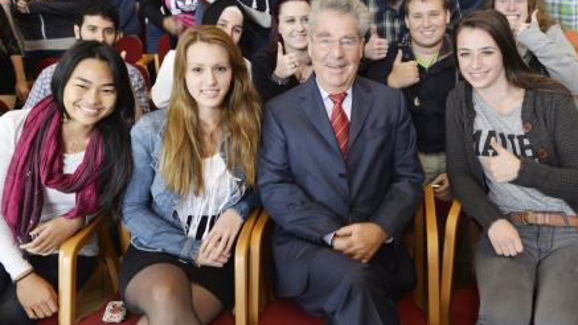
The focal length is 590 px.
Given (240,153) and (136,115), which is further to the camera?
(136,115)

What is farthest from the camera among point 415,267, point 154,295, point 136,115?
point 136,115

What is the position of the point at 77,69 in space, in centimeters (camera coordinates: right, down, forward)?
(-72, -32, 207)

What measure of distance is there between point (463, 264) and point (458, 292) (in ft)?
2.57

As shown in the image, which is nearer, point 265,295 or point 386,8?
point 265,295

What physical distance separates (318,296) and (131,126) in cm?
104

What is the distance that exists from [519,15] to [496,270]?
1.12 meters

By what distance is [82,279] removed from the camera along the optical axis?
7.12 ft

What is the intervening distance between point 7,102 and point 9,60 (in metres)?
0.77

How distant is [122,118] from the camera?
220 cm

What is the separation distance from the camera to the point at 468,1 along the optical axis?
2.78 m

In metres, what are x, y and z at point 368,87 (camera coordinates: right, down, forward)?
(0.28, -0.27, 2.09)

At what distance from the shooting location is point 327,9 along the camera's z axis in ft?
6.57

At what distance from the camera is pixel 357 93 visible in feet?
6.76

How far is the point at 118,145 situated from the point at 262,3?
3.78ft

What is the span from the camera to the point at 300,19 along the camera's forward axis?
2.51 meters

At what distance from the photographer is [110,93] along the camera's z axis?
83.0 inches

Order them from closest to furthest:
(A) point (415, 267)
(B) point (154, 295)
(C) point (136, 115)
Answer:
(B) point (154, 295) < (A) point (415, 267) < (C) point (136, 115)

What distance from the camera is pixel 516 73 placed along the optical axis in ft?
6.57

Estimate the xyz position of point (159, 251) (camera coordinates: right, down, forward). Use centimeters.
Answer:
(-43, 30, 202)

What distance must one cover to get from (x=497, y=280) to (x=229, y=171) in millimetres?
951

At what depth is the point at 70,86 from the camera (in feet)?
6.78

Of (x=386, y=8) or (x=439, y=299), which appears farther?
(x=386, y=8)
